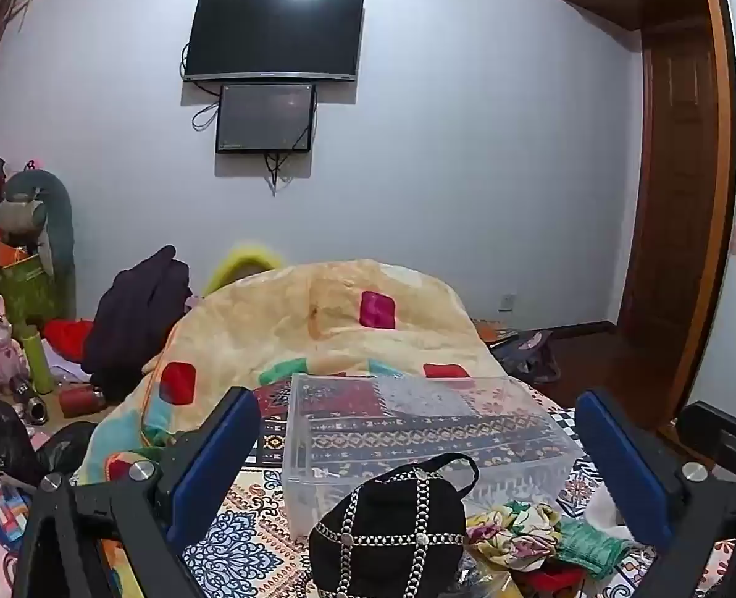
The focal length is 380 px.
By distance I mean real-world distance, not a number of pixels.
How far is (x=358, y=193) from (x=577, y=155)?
1229 millimetres

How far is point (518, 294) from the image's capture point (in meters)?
1.946

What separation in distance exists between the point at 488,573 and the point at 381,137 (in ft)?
5.301

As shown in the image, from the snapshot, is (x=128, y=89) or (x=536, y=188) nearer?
(x=128, y=89)

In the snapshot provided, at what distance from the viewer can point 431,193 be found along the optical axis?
5.487ft

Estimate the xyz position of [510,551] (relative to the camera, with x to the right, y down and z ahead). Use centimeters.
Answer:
(8.8, 17.0, 19.8)

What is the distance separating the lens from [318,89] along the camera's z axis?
1.425 m

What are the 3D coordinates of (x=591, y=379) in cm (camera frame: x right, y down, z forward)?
(110.6, 42.1, 163.5)

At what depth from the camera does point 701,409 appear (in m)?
0.095

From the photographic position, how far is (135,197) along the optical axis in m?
1.405

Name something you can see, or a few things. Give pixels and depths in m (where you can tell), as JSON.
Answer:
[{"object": "floral cloth", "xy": [514, 532], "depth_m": 0.220}, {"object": "clear plastic bin", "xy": [418, 433]}, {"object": "wooden door", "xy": [678, 205], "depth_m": 1.508}]

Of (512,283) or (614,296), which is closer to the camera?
(512,283)

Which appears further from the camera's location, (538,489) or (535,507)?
(538,489)

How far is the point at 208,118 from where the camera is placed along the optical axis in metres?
1.374

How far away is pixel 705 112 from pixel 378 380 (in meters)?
2.155

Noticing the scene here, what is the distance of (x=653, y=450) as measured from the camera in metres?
0.067

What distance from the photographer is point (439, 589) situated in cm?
18.0

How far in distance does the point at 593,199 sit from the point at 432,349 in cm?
169.9
